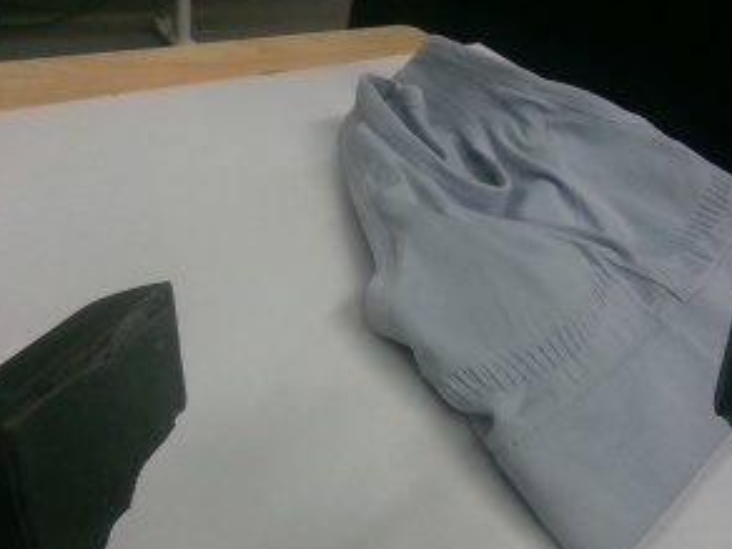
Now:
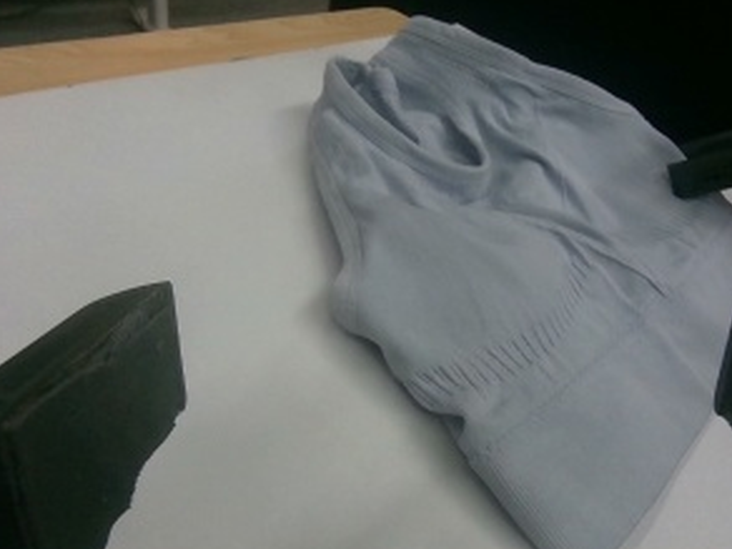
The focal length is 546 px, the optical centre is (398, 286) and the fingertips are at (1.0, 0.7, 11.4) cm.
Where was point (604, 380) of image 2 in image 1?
[629, 383]
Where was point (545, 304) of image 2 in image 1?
[570, 310]
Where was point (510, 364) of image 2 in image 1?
[535, 367]
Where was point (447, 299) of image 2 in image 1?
[474, 306]
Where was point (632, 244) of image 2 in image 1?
[649, 256]
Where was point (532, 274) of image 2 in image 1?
[555, 284]
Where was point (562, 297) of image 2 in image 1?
[587, 303]
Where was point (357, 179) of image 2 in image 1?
[388, 189]
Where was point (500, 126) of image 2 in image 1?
[512, 145]
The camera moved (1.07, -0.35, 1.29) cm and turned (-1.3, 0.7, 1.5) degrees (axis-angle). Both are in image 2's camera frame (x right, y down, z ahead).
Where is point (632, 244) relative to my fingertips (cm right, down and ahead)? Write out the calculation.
In image 1: (649, 256)
Lens distortion: small
Corrected for the turn = (649, 256) rotated by (1.3, -0.7, -1.5) degrees = (640, 237)
Shift in x = 640 - 632 = 8 px, too small to triangulate
Depth by eye ≈ 33.3 cm
Right of the camera = (x - centre x) × depth / focal length = (632 - 398) × 33.3 / 546 = 14.3 cm
Down from the camera = (y - centre y) × depth / focal length = (244 - 286) × 33.3 / 546 = -2.6 cm
From the fingertips = (right, down, depth) - fingertips = (14.3, -2.6, 33.3) - (1.0, 0.7, 11.4) = (13.3, -3.3, 21.9) cm
Is that point where the fingertips would close? no
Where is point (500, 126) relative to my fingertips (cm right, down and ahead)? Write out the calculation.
In image 1: (512, 145)
Lens distortion: small
Corrected for the turn = (512, 145) rotated by (1.3, -0.7, -1.5) degrees = (502, 129)
Shift in y = 129 - 126 = 3 px, too small to triangulate
Depth by eye ≈ 35.0 cm
Right of the camera = (x - centre x) × depth / focal length = (500 - 398) × 35.0 / 546 = 6.5 cm
Down from the camera = (y - centre y) × depth / focal length = (126 - 286) × 35.0 / 546 = -10.3 cm
From the fingertips = (right, down, depth) - fingertips = (6.5, -10.3, 35.0) - (1.0, 0.7, 11.4) = (5.5, -11.0, 23.6) cm
Is that point where the fingertips would close? no
